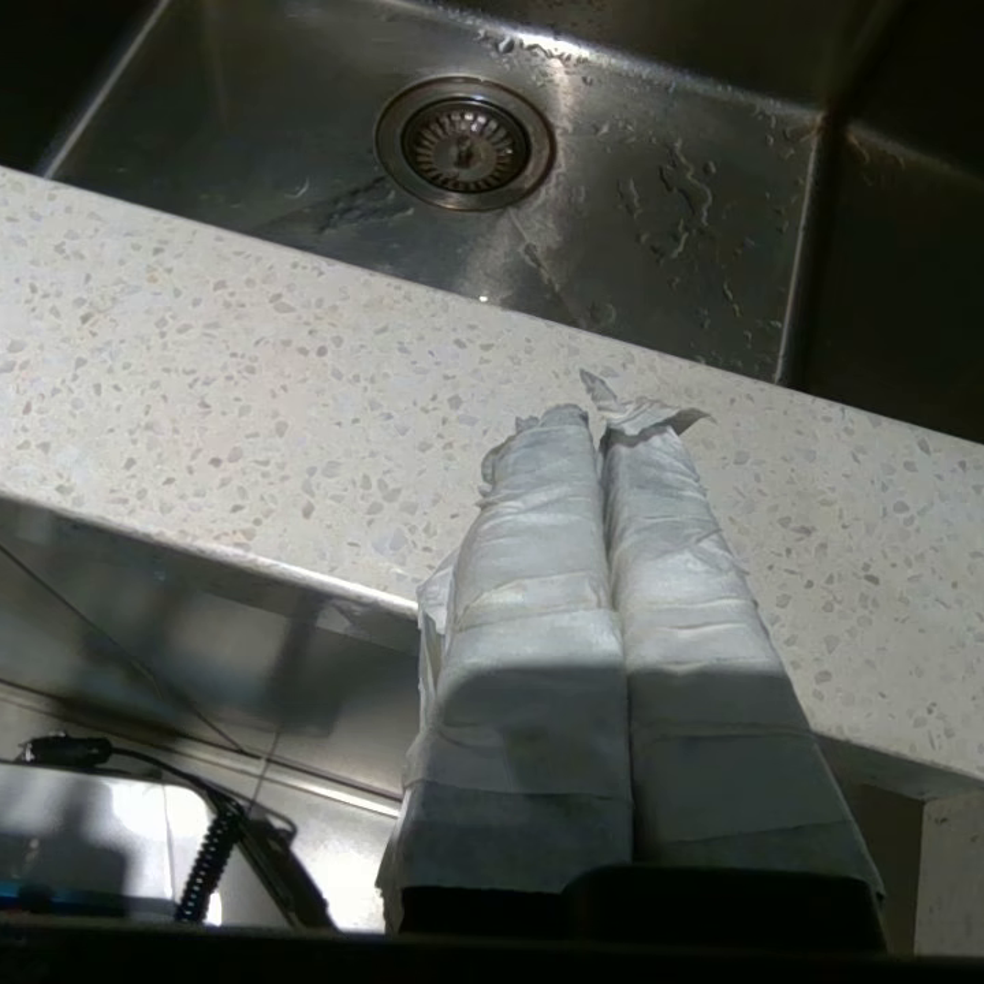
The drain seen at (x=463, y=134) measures 11.7 cm across.
